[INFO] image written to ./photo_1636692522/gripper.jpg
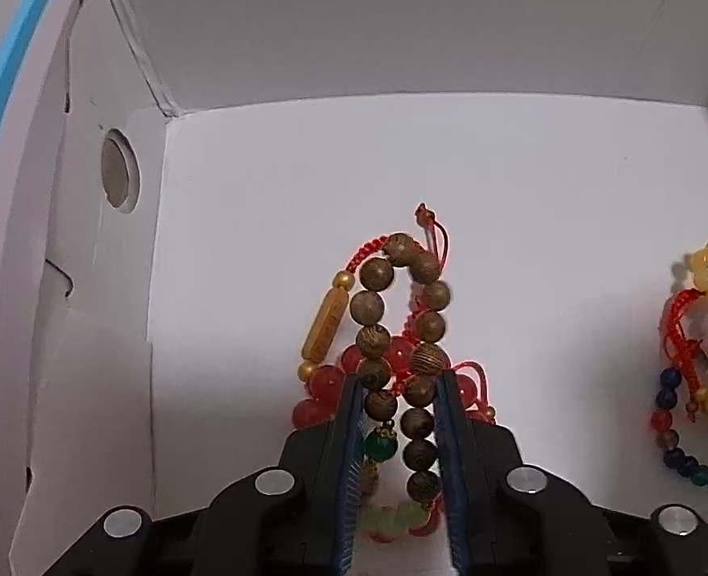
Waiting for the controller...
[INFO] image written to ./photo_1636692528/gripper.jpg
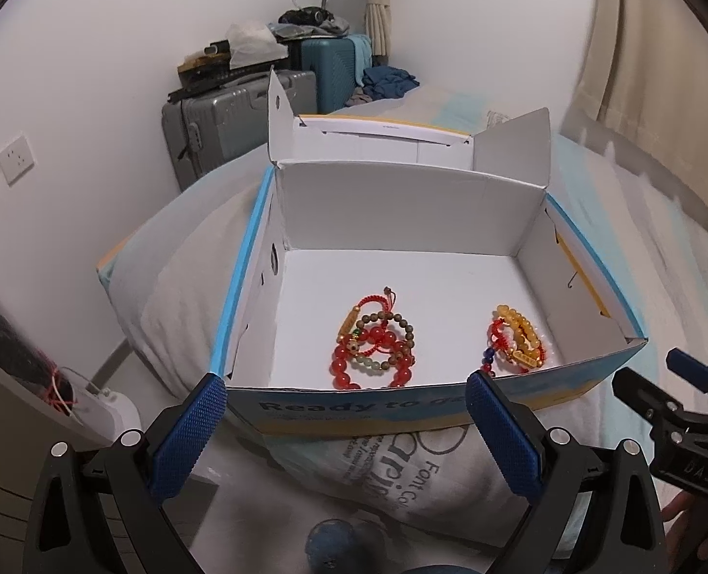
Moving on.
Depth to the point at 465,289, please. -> Roughly 344 millimetres.
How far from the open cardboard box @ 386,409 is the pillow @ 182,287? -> My estimate is 291 millimetres.
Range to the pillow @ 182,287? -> I'd say 328 millimetres.
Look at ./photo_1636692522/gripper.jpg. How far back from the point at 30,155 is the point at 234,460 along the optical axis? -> Roughly 70 millimetres farther from the camera.
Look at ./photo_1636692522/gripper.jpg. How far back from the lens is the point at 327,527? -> Close to 67 millimetres.
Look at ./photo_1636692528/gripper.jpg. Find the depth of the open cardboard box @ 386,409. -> Depth: 170 millimetres.
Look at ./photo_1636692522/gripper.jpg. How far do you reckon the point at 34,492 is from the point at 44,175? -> Around 84 millimetres.
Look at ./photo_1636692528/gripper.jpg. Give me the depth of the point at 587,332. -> 247 millimetres, roughly.
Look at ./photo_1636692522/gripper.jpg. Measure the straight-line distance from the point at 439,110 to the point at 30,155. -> Best guess: 182 millimetres.
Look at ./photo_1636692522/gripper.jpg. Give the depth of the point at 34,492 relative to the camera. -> I'd say 99 millimetres.
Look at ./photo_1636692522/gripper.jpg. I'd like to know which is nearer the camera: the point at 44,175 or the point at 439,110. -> It looks like the point at 44,175 is nearer.
